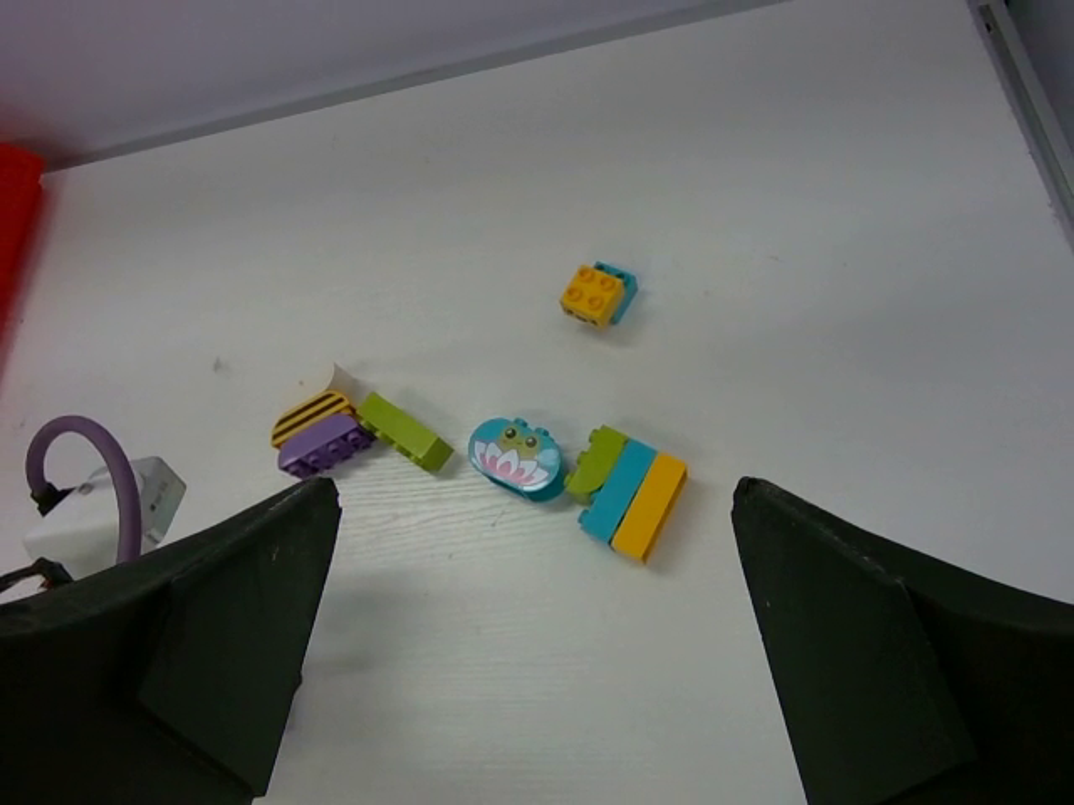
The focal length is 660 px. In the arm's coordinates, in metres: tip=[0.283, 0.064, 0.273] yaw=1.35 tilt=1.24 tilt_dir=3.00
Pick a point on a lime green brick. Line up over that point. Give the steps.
Lime green brick: at (393, 426)
Going straight down, the gripper lands at: (637, 597)
Error right in the image ≈ -0.154 m
Error up in the image ≈ 0.110 m
Image right, in the arm's axes = (cos(yaw), sin(yaw)) = (cos(1.35), sin(1.35)) = (0.219, 0.976)
Image up, in the arm's axes = (-sin(yaw), cos(yaw)) = (-0.976, 0.219)
Move = error right × image right + error up × image up = -0.154 × (0.219, 0.976) + 0.110 × (-0.976, 0.219) = (-0.141, -0.126) m
Goal = tip + move = (0.283, 0.064) + (-0.141, -0.126) = (0.142, -0.062) m
Length of the move = √((-0.141)² + (-0.126)²) = 0.189 m
Lined up to begin with (within 0.02 m)? 0.189 ≥ 0.02, so no
